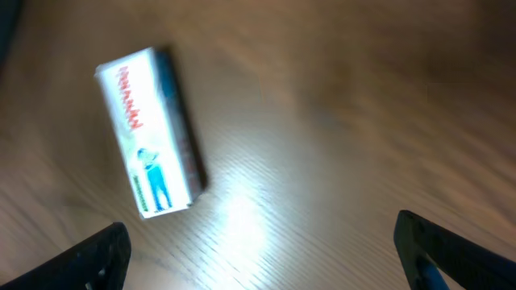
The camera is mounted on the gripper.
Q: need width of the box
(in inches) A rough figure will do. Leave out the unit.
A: 2
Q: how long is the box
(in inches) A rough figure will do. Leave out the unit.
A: 5
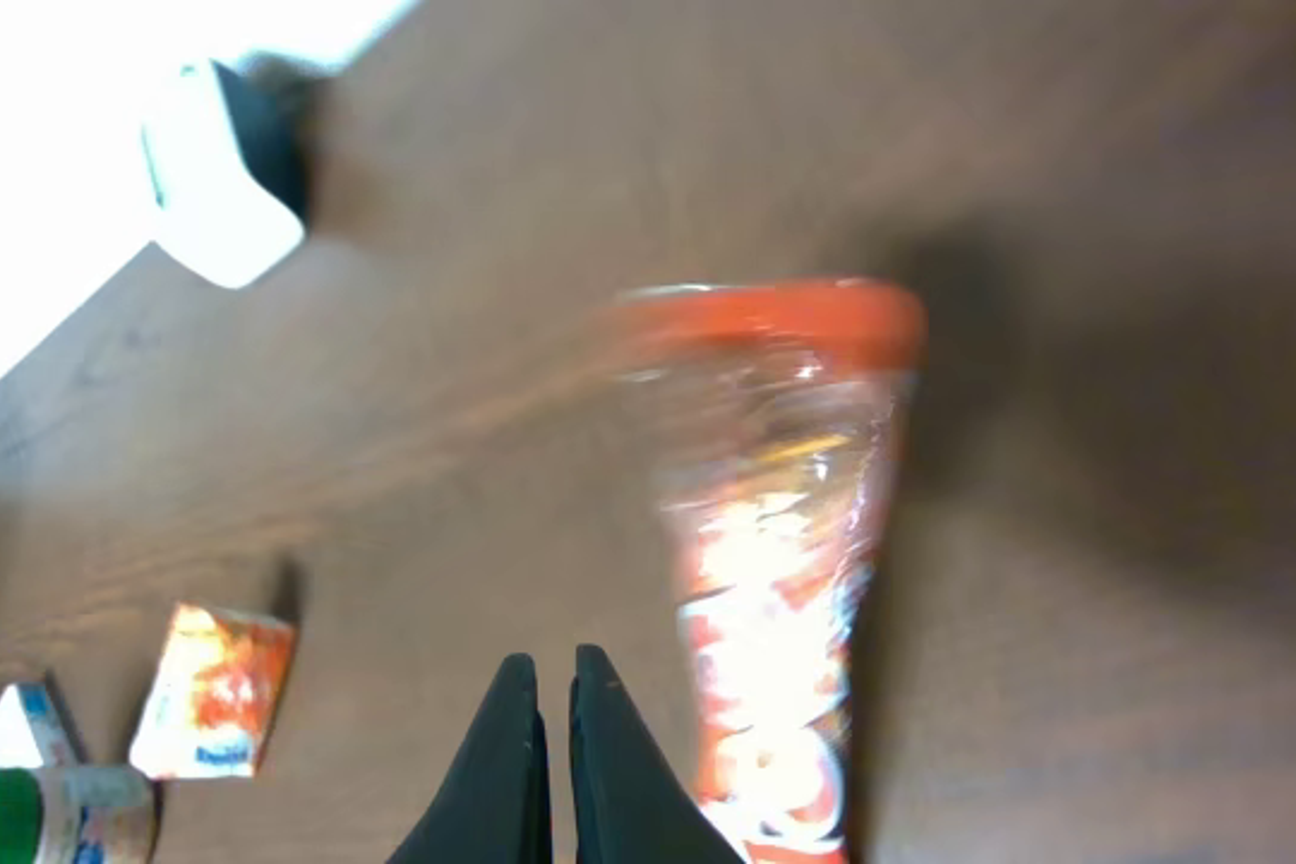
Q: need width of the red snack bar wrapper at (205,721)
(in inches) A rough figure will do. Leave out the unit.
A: 2
